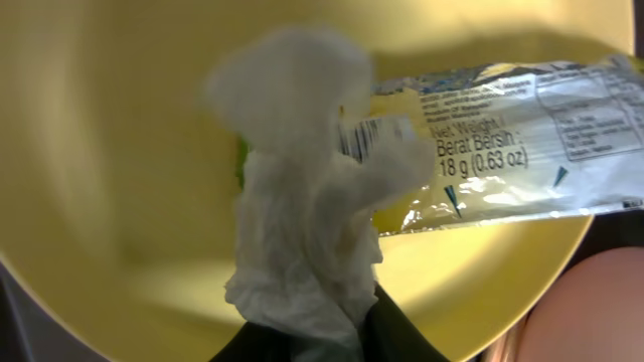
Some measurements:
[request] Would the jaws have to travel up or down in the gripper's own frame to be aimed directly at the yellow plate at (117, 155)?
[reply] up
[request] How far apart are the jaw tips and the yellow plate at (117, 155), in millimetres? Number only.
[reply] 71
